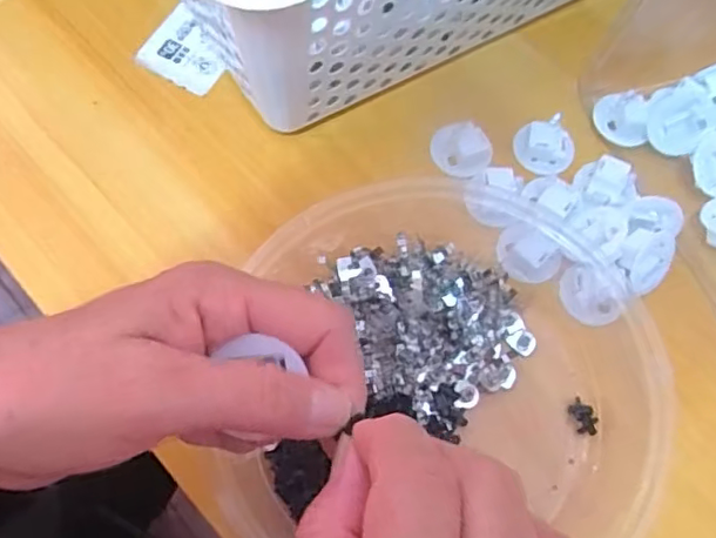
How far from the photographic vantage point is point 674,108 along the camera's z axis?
0.34 m

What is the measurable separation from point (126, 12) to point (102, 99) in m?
0.06

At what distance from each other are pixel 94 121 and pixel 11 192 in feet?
0.19

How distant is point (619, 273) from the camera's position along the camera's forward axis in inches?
12.82

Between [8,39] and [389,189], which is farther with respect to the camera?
[8,39]

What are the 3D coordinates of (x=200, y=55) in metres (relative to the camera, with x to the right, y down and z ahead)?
(-0.090, -0.122, 0.383)

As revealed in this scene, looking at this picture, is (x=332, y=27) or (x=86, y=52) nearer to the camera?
(x=332, y=27)

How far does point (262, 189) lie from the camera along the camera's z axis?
35.6 cm

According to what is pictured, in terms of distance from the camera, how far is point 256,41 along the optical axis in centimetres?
27.3

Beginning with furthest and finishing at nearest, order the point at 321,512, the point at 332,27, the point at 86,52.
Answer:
the point at 86,52 > the point at 332,27 > the point at 321,512

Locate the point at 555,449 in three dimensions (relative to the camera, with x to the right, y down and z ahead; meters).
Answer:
(0.091, 0.082, 0.306)

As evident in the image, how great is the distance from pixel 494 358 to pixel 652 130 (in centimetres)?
14.9

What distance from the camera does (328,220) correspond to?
29.9cm

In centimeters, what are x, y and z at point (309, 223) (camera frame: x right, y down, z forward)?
(-2.2, -2.0, 29.5)

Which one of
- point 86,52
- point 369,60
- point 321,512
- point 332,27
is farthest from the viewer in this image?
point 86,52

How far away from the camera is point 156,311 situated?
19.4 cm

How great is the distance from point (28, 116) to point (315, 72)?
0.17m

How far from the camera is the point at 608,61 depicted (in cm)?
36.2

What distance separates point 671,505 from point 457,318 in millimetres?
128

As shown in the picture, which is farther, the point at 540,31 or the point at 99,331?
the point at 540,31

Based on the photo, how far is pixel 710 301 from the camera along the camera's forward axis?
33.4cm

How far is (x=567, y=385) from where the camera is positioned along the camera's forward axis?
31.8cm
